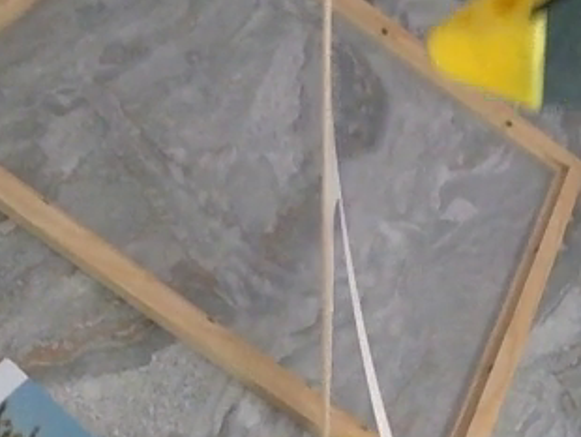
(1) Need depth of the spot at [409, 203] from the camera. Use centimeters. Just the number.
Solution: 55.5
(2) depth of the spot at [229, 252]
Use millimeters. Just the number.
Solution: 482
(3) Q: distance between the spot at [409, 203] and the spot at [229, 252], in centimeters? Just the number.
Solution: 15.2
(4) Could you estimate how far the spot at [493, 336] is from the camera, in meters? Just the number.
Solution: 0.524
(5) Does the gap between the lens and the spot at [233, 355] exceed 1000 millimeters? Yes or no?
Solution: No
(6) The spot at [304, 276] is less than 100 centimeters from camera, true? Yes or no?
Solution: Yes
